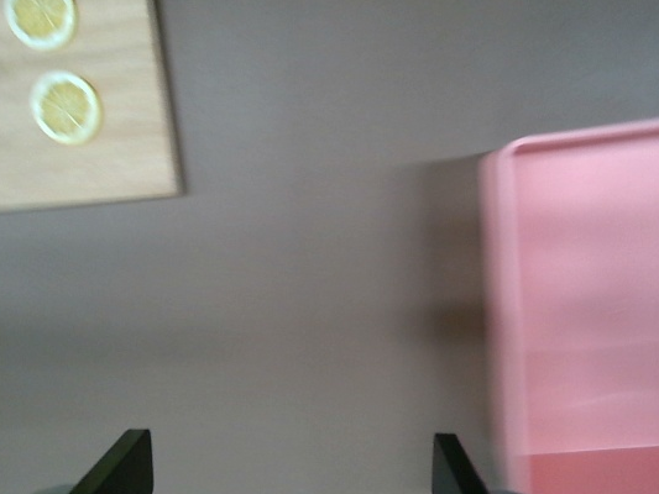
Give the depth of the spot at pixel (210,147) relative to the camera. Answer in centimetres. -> About 43.5 cm
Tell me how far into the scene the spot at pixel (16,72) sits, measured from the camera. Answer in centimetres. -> About 42.0 cm
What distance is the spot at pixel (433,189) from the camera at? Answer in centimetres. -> About 42.9 cm
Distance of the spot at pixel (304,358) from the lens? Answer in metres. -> About 0.469 m
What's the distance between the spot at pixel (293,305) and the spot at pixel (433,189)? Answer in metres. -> About 0.169 m
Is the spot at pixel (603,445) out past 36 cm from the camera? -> Yes
